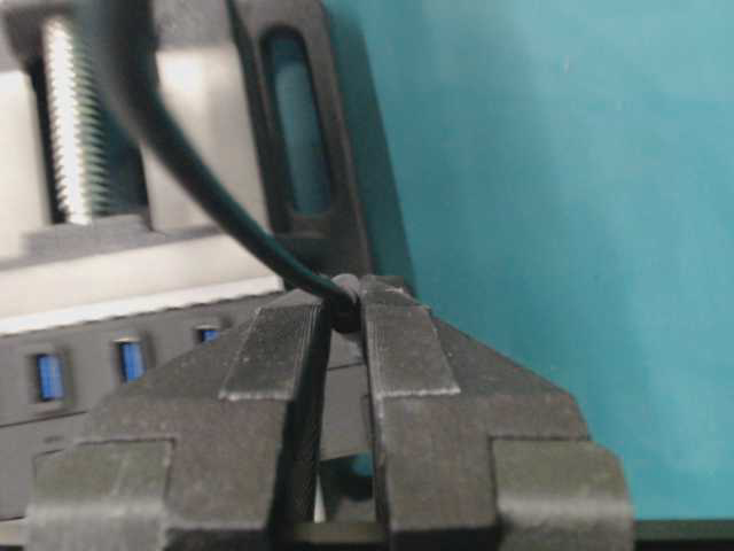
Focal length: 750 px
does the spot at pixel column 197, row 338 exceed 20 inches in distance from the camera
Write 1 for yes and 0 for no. 0
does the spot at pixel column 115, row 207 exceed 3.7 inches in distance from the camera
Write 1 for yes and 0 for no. 1
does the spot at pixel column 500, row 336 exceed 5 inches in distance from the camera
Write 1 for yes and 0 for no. 1
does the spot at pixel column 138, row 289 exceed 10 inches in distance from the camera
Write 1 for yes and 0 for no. 0
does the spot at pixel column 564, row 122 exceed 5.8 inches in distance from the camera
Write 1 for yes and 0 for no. 1
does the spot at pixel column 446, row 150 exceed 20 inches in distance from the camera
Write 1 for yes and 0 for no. 0
